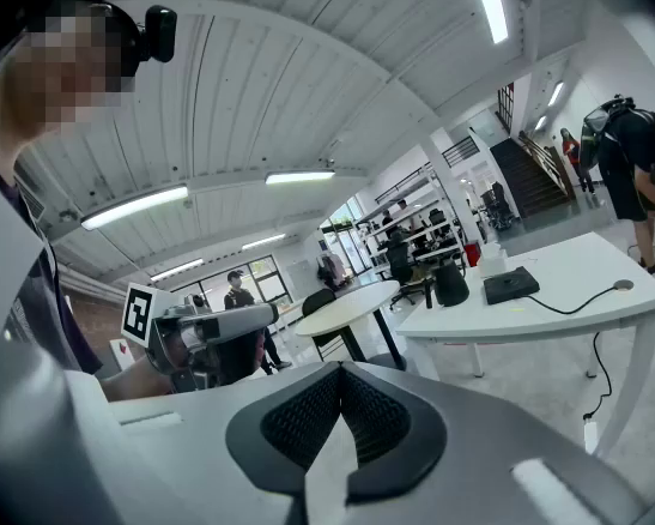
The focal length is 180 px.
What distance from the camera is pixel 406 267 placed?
9.679ft

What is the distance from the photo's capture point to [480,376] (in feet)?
2.945

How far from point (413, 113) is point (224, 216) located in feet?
11.810

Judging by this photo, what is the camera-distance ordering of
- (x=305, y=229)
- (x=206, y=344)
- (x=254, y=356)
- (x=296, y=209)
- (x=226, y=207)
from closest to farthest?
(x=206, y=344), (x=254, y=356), (x=226, y=207), (x=296, y=209), (x=305, y=229)

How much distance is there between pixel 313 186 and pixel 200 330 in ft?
11.930

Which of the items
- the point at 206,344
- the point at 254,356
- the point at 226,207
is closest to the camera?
the point at 206,344

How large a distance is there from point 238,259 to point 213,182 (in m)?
3.022

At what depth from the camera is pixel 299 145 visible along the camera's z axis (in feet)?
7.349

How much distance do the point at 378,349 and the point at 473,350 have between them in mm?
1290

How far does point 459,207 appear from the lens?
8.630ft

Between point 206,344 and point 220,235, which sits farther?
point 220,235

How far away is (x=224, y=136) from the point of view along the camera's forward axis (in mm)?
1557

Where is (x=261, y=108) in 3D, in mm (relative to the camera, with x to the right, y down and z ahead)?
(-676, -1529, 1463)

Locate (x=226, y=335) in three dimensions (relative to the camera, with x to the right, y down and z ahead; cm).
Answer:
(-9.9, 6.9, 15.8)

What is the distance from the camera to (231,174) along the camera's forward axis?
2.173 metres

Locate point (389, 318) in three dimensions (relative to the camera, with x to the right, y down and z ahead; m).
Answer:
(1.017, 0.917, 2.787)

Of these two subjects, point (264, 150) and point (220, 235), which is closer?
point (264, 150)

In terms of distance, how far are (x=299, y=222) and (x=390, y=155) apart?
8.272ft

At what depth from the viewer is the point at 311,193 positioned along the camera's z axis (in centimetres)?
367.2

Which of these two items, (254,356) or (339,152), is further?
(339,152)

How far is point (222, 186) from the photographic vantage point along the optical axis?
208.5cm

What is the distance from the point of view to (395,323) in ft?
8.255

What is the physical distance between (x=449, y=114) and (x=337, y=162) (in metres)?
2.161
